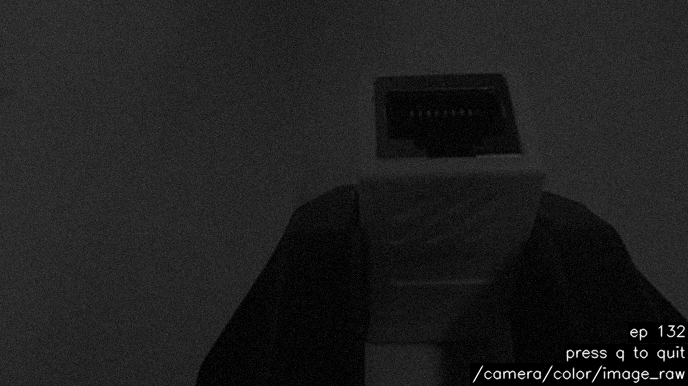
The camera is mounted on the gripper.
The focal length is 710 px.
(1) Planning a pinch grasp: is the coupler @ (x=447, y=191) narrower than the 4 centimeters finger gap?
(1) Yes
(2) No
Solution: (1)
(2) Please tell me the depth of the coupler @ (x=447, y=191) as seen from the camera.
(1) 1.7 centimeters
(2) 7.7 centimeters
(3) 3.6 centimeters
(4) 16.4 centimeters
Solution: (2)
